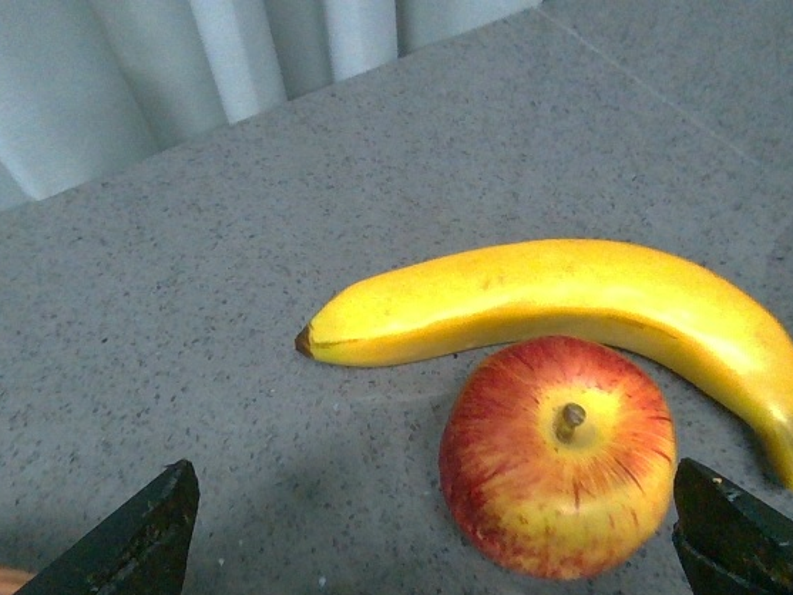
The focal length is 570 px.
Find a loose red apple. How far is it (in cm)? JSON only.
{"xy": [555, 454], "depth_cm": 15.3}
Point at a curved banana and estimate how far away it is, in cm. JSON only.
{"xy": [560, 305], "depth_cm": 21.4}
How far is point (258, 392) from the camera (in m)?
0.238
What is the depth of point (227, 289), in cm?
26.9
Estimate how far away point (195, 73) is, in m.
0.334
